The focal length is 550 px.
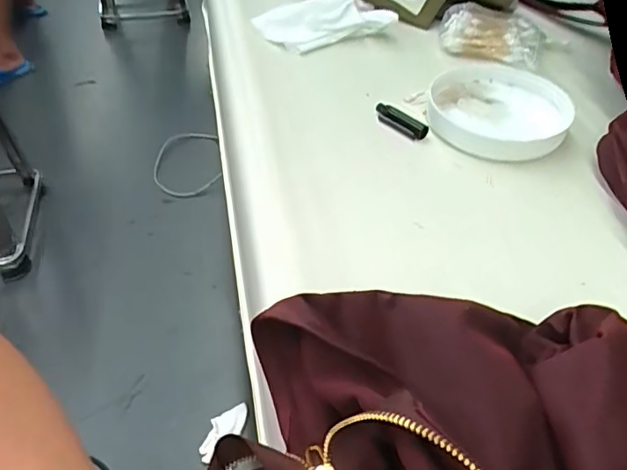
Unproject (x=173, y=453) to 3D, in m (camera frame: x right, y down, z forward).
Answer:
(-0.275, 0.431, 1.084)

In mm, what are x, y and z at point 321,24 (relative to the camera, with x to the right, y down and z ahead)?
(8, -205, 535)

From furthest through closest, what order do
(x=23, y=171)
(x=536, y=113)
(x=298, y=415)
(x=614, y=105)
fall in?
(x=23, y=171), (x=614, y=105), (x=536, y=113), (x=298, y=415)

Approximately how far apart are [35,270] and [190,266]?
44.5 cm

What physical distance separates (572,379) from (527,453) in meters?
0.03

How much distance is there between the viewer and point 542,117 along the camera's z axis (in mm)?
428

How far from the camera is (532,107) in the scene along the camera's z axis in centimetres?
44.4

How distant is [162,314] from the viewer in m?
1.38

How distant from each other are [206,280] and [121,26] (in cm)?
138.4

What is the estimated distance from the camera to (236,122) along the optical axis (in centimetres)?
59.5

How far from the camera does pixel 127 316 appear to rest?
55.92 inches

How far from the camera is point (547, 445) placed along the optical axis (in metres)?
0.21

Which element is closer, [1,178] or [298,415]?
[298,415]

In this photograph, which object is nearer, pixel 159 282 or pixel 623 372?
pixel 623 372

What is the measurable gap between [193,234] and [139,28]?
109.2 centimetres

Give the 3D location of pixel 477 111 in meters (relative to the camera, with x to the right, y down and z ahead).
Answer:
(0.133, -0.100, 0.448)

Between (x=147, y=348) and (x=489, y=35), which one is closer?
(x=489, y=35)

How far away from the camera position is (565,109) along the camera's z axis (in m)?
0.43

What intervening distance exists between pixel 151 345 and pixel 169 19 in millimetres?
1333

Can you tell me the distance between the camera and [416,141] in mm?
429

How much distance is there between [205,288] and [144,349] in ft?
0.80

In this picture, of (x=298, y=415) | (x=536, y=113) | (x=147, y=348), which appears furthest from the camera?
(x=147, y=348)

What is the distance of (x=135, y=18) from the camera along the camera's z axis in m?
2.07
